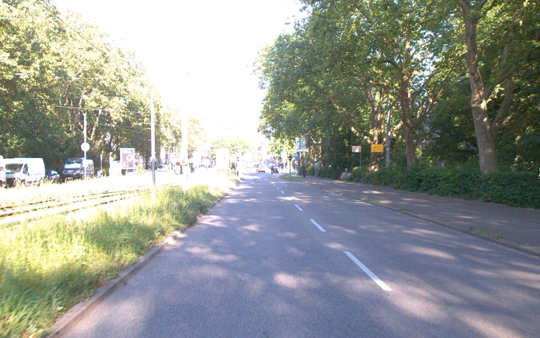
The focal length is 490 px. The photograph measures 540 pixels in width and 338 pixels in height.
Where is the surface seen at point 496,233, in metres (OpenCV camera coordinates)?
(5.29, 1.42, 11.51)

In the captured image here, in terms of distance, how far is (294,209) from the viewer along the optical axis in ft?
59.4

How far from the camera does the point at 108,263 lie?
6.30m

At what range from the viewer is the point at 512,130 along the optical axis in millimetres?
29831

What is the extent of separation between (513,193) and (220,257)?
14329 mm

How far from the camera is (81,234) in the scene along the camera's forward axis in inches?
245

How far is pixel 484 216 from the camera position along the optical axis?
15090 mm

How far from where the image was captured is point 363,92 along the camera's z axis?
4510 centimetres

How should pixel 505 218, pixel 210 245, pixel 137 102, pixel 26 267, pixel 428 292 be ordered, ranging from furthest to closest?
pixel 137 102, pixel 505 218, pixel 210 245, pixel 428 292, pixel 26 267

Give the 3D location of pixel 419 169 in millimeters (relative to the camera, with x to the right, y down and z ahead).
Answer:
(8950, 45, 29566)

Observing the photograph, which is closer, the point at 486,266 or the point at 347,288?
the point at 347,288

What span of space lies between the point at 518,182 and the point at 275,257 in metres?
13.5

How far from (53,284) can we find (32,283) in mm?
228

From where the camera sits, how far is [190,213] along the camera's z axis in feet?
42.8

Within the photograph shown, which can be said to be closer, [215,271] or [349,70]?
[215,271]

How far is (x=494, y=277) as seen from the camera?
7.27m

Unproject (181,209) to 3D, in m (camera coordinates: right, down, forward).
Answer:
(-2.34, 1.01, 13.08)

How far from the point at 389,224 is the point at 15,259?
10818mm

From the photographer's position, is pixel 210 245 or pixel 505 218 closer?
pixel 210 245

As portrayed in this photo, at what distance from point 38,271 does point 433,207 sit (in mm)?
15526

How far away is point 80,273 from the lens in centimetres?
556

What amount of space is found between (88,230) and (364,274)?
13.1 ft

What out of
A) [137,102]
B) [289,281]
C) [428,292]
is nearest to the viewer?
[428,292]
